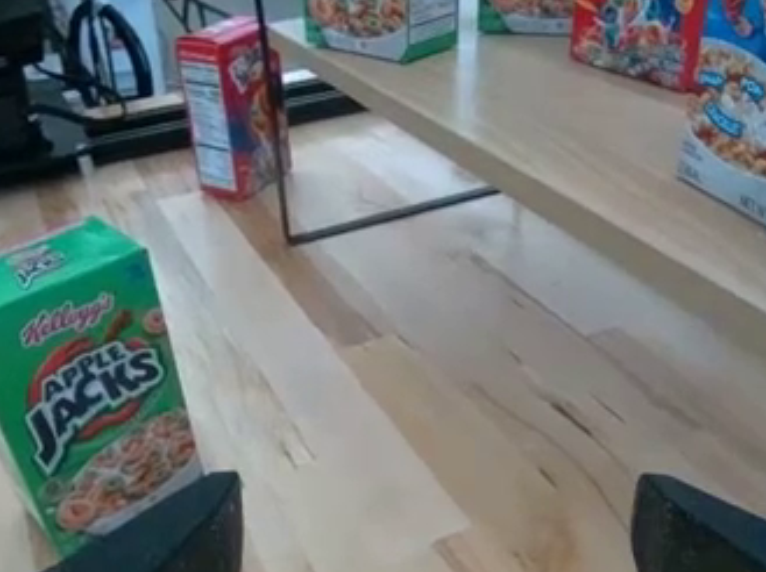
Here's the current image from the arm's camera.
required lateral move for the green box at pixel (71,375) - Left.
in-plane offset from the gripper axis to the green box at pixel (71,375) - 12 cm left and 4 cm down.
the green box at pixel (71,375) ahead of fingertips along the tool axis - 17 cm.
